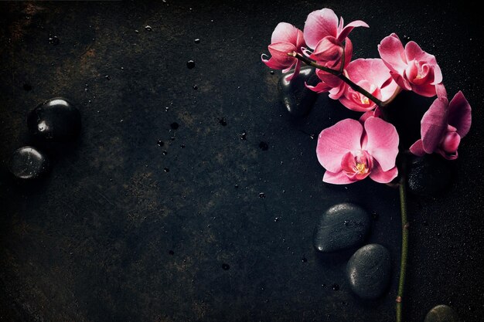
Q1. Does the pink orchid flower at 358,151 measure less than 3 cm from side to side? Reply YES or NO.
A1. NO

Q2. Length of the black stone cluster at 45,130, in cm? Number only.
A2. 8.7

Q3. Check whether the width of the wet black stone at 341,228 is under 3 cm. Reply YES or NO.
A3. NO

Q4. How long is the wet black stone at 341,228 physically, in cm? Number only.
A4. 5.9

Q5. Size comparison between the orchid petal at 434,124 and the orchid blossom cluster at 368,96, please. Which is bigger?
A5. orchid blossom cluster

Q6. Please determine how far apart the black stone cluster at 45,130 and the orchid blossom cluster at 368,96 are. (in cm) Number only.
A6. 30.0

